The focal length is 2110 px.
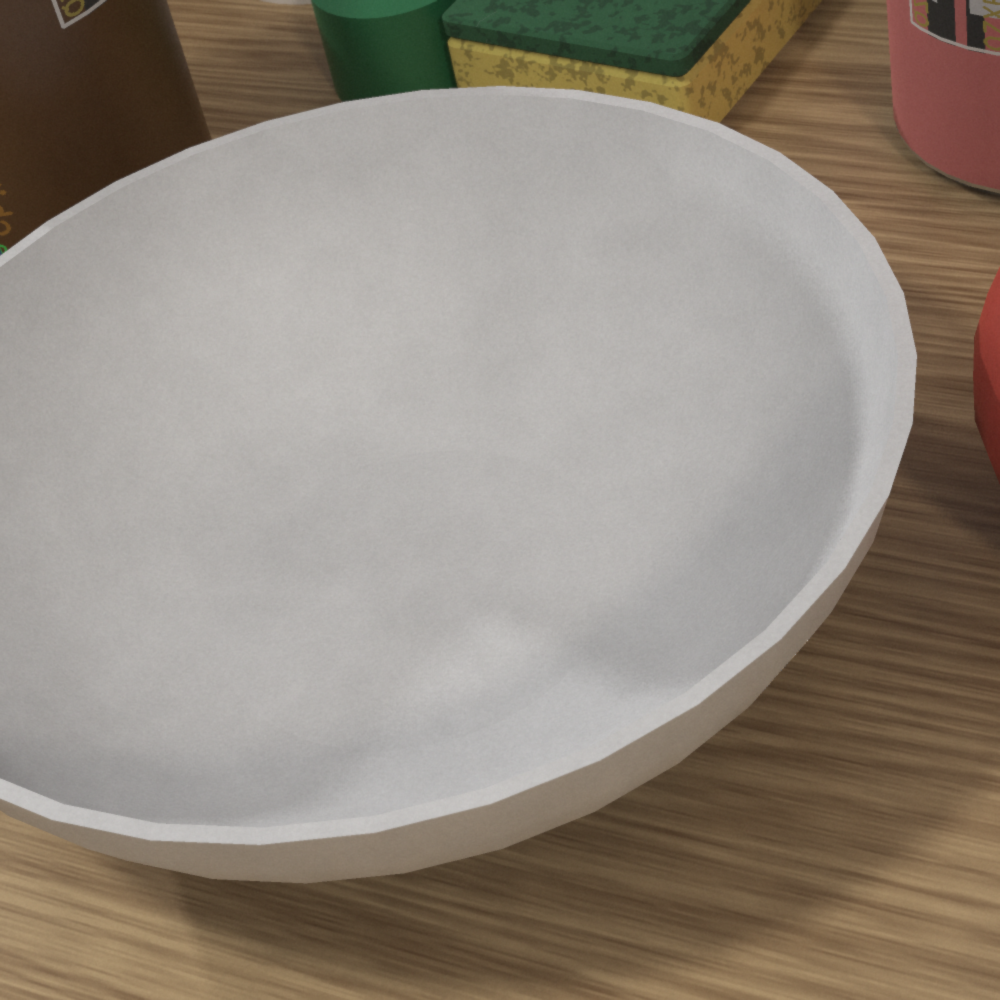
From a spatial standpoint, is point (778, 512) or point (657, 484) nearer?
point (778, 512)

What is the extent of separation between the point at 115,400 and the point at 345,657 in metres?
0.079

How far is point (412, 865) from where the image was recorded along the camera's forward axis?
309mm

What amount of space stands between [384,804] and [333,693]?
30 millimetres

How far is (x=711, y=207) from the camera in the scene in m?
0.406

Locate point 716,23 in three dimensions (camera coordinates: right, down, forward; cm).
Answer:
(4.9, -10.8, 47.7)

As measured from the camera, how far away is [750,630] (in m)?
0.354

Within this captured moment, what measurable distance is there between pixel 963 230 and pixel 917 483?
7.8cm

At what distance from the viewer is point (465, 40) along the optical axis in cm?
50.1

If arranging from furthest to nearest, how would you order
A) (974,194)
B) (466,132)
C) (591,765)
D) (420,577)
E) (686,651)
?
(974,194)
(466,132)
(420,577)
(686,651)
(591,765)

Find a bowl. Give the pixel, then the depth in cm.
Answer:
[424,474], 41.8 cm

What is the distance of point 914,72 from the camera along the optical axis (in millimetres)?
448

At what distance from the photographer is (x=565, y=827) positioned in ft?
1.159

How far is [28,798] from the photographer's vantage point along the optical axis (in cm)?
30.9

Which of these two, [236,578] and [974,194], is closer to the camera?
[236,578]

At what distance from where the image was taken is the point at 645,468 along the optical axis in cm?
40.5

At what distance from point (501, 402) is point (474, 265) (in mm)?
30

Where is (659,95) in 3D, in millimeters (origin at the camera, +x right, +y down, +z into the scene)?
(36, -92, 478)
